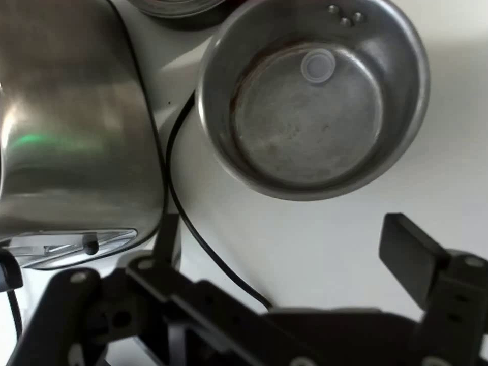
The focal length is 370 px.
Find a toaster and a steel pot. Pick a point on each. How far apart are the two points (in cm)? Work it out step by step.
Toaster: pixel (72, 131), depth ~ 23.9 cm
Steel pot: pixel (311, 190), depth ~ 26.7 cm
Difference in the image plane ~ 16.5 cm
Depth difference = 26.7 - 23.9 = 2.8 cm
Distance = sqrt(difference in the image plane**2 + depth difference**2) = sqrt(16.5**2 + 2.8**2) = 16.7 cm
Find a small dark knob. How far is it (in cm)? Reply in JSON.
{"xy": [91, 244], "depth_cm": 31.0}
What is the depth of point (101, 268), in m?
0.37
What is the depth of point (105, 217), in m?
0.27
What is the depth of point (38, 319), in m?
0.09
